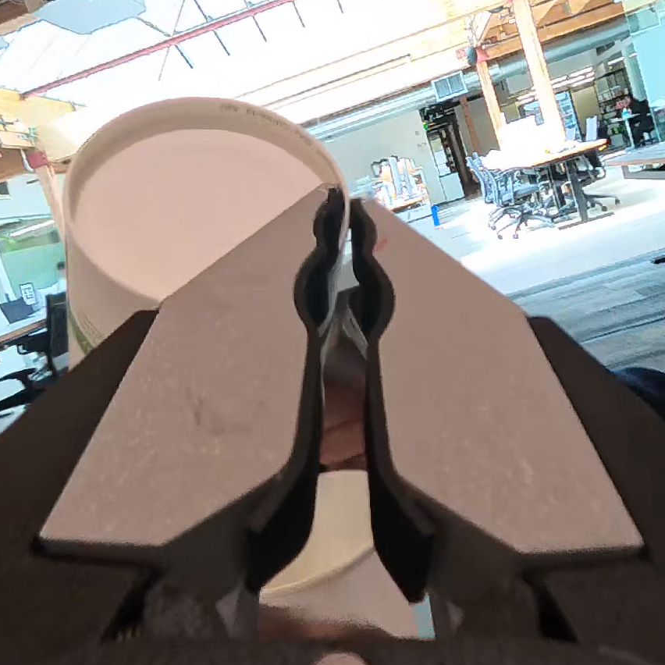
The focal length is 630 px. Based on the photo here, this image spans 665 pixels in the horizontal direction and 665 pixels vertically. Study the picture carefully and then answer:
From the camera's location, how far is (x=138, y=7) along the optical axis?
3.94 metres

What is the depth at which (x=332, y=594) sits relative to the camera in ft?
0.90

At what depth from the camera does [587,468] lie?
2.93 inches

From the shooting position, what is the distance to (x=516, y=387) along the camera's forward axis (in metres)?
0.08

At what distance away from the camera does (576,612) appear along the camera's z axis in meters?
0.06

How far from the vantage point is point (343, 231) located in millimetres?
126

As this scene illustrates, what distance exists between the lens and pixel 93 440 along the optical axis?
7.8 cm
